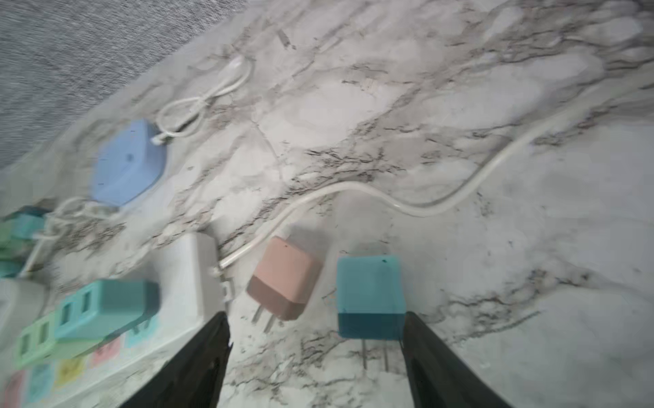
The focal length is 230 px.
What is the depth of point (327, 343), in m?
0.167
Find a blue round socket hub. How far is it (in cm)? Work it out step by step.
Position in the image: (130, 165)
Edges: (91, 193), (154, 144)
Apparent size = √((154 - 91)² + (193 - 144)²) = 80 px
True size ≈ 10.1 cm
Depth = focal length · true size / apparent size = 230 · 10.1 / 80 = 29.0 cm
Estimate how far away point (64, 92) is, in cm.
46.1
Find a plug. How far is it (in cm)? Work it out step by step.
Position in the image: (284, 276)
Edges: (253, 274), (307, 302)
Apparent size = √((307 - 253)² + (302 - 274)²) = 61 px
True size ≈ 4.6 cm
Depth = focal length · true size / apparent size = 230 · 4.6 / 61 = 17.3 cm
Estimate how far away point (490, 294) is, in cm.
14.3
